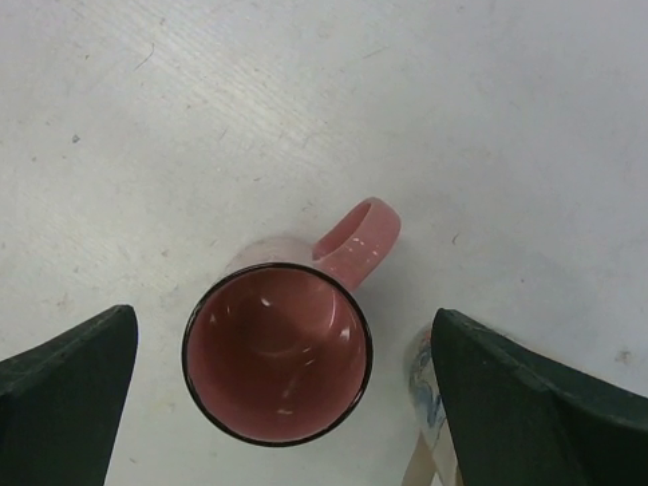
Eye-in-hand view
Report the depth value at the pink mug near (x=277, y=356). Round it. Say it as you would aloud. fourteen inches
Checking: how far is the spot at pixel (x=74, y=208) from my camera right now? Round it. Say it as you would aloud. thirteen inches
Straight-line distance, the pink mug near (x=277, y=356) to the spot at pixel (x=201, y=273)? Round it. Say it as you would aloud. three inches
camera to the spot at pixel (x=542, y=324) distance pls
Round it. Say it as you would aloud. fourteen inches
